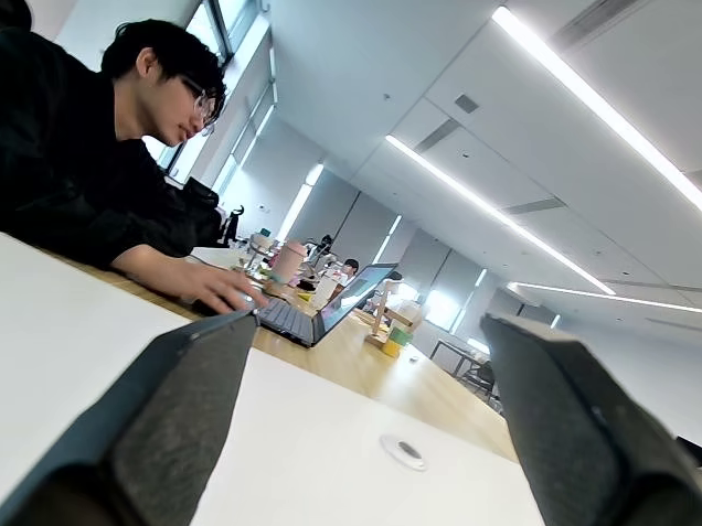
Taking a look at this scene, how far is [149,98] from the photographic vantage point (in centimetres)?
71.5

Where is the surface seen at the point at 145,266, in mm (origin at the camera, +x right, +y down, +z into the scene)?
(-273, 5, 453)

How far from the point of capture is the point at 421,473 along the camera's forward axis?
0.33 metres

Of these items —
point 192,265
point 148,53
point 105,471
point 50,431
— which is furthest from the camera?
point 148,53

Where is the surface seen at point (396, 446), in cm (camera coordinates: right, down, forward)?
(5.1, 20.4, 35.7)

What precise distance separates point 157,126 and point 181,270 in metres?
0.44

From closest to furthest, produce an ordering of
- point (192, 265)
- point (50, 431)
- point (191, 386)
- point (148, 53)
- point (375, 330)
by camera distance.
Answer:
point (191, 386)
point (50, 431)
point (192, 265)
point (148, 53)
point (375, 330)

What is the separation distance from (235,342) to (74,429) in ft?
0.13

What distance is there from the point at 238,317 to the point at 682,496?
8.8cm

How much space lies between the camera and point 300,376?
0.42 metres

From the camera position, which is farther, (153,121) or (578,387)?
(153,121)

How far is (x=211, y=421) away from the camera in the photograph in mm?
70

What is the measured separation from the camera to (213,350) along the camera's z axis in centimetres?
7.0

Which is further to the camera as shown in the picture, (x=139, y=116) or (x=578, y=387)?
(x=139, y=116)

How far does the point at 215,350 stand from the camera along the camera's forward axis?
72 millimetres

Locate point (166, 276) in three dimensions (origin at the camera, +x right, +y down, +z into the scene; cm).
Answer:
(-24.9, 1.9, 45.8)

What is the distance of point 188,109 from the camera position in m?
0.75

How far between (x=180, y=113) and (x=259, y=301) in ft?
1.56

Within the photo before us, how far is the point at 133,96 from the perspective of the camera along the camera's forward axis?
71.2cm

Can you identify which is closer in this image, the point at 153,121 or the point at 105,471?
the point at 105,471

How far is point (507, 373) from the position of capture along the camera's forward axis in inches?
3.19

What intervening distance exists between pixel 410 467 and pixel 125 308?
334mm

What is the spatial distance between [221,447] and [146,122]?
2.760 ft
